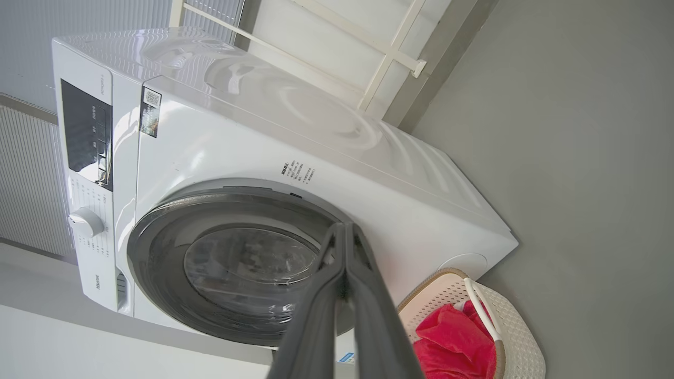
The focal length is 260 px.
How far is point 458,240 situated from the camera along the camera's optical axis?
48.6 cm

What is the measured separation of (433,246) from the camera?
486mm

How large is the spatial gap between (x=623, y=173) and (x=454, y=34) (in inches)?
37.20

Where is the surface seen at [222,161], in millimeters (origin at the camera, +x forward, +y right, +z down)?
(399, -175, -76)

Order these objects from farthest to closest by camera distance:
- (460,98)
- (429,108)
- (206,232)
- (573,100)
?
(429,108) → (460,98) → (573,100) → (206,232)

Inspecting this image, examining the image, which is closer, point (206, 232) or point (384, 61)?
point (206, 232)

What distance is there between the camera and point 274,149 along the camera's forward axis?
15.49 inches

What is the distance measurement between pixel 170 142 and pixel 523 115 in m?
0.828

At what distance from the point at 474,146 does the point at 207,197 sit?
80.5 centimetres

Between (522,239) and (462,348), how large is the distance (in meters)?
0.276

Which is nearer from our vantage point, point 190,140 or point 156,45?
point 190,140

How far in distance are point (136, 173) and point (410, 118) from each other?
1.177m

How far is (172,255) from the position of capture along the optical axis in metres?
0.490

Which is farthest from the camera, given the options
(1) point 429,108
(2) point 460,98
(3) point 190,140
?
(1) point 429,108

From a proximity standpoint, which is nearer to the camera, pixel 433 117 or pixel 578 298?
pixel 578 298

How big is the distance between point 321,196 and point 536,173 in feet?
1.698

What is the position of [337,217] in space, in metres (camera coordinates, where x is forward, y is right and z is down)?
(0.432, 0.003, 0.011)

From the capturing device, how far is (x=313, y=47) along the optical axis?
3.888 feet

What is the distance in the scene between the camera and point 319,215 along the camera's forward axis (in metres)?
0.421

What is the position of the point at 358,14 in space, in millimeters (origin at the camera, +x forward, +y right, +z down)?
(1111, 101, -859)

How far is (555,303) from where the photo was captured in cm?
45.7

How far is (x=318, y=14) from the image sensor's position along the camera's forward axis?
1.105 metres

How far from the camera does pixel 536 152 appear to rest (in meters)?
0.607
